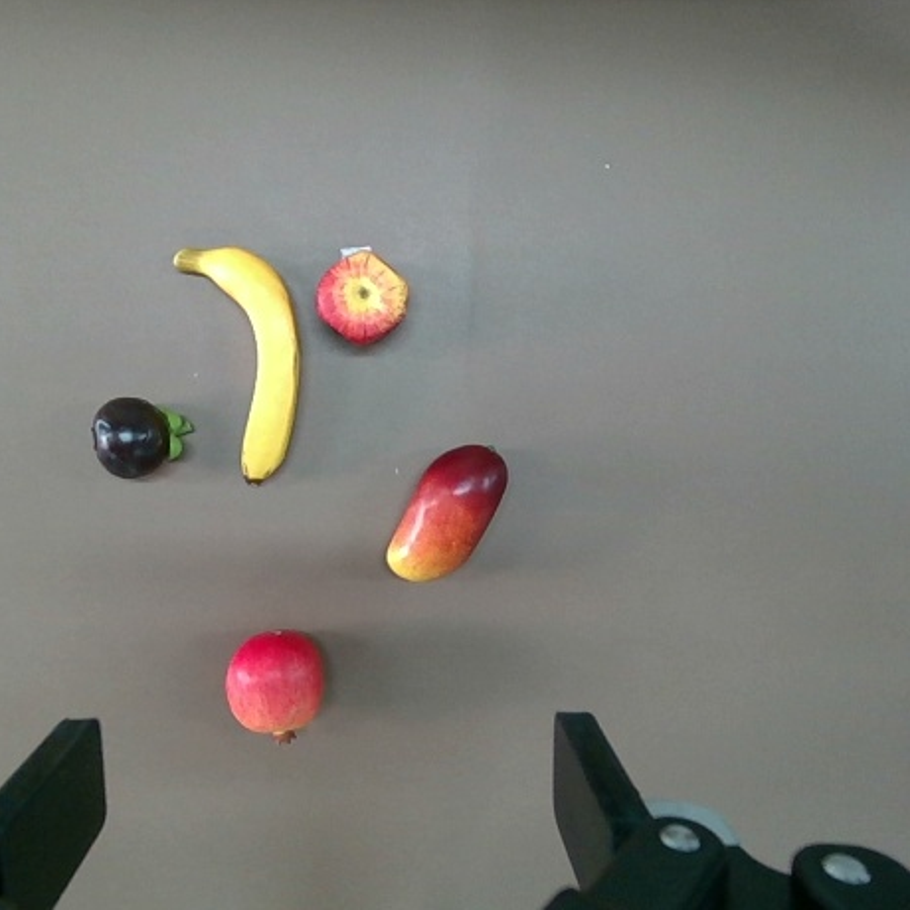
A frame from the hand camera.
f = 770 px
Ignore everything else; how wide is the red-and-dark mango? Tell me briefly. I'd say 61 millimetres.
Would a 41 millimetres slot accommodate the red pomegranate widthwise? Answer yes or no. No
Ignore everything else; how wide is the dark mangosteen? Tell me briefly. My estimate is 66 millimetres.
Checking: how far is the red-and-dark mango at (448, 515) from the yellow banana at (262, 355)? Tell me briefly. 188 millimetres or so.
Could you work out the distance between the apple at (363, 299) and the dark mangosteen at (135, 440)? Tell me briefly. About 200 millimetres.
